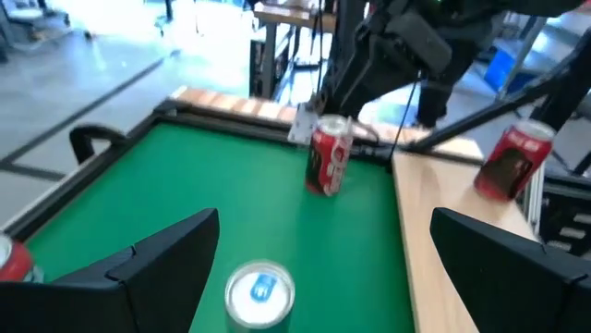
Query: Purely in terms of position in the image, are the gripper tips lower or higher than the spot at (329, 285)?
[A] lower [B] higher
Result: [B]
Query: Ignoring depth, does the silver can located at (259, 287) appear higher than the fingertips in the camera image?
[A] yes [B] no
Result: [B]
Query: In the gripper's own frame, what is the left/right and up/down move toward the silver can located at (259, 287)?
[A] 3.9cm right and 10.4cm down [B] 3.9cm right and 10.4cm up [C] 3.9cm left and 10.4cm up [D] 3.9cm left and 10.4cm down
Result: [D]
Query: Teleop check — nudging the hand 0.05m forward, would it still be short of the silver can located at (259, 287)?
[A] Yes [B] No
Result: [A]
